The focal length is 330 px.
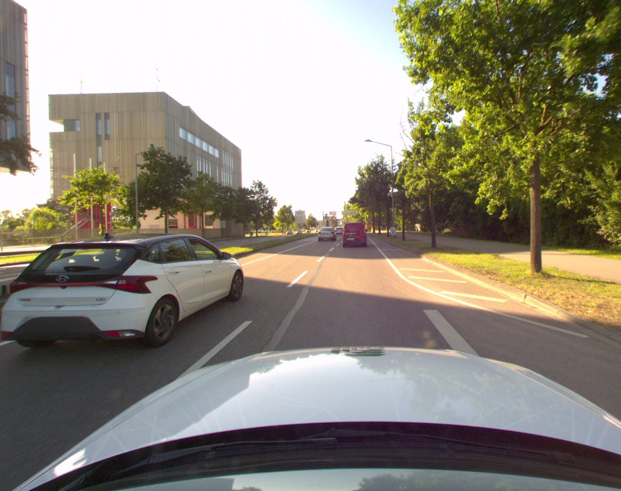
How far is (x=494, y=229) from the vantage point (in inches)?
1215

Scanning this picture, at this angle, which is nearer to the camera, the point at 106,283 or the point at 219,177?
the point at 106,283

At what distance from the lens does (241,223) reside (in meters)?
77.0

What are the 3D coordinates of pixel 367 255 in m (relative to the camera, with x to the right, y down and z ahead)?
(3.07, 0.49, 16.83)

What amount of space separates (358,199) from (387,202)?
68.0ft

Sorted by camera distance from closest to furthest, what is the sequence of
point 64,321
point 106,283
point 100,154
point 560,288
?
point 64,321, point 106,283, point 560,288, point 100,154

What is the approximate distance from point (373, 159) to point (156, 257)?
35477 millimetres

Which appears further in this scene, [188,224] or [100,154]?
[188,224]

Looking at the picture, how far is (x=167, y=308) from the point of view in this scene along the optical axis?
4.76m

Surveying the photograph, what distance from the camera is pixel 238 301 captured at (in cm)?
709

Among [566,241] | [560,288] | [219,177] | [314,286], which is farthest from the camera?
[219,177]

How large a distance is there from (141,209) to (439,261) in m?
34.3

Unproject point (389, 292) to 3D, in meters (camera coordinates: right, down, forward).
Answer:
(1.85, 1.06, 7.43)

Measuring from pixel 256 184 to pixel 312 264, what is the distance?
228 ft

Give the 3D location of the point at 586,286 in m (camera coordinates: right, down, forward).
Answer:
(6.26, 0.93, 6.74)

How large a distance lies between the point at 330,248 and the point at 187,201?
1270 inches

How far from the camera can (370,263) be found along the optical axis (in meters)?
13.1

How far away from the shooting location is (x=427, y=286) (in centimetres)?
787

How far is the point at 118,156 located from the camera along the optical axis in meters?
54.7

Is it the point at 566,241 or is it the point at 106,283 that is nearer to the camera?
the point at 106,283

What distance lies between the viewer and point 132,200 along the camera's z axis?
36.6 metres

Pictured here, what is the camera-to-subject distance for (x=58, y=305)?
11.7 feet

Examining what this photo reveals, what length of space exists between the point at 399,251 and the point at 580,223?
1013 centimetres
